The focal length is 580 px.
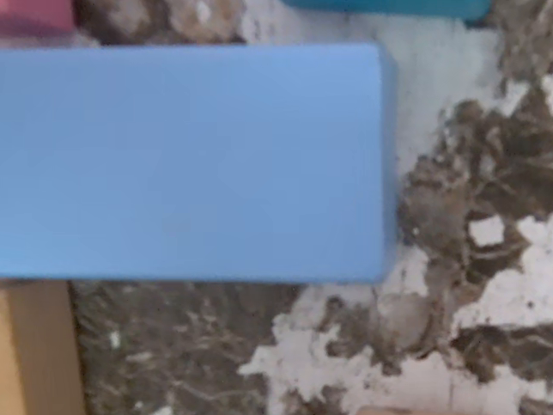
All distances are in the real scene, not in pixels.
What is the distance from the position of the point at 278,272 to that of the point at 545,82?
0.153ft

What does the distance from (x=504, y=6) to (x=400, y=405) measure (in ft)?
0.198

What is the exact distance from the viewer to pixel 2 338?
0.315 ft

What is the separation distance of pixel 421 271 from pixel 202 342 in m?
0.039

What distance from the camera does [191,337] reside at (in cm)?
10.3

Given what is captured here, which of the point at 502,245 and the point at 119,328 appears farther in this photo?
the point at 119,328

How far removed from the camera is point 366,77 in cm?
7.4

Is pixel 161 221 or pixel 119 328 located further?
pixel 119 328

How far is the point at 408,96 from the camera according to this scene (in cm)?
8.8

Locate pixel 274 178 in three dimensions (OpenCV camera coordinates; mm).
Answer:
(0, -3, 80)

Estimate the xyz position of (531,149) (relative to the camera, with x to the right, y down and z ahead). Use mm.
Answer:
(38, -8, 82)

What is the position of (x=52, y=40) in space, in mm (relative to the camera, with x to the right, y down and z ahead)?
(-32, -23, 105)

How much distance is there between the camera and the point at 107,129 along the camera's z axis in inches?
3.41

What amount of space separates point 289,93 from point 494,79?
0.030 m

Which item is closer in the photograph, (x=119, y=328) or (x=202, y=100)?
(x=202, y=100)

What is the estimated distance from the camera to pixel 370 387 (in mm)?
94

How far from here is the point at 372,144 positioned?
75mm

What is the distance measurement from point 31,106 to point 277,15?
0.035 metres

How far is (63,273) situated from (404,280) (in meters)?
0.050

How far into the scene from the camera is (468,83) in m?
0.085

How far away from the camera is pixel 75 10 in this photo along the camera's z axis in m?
0.103
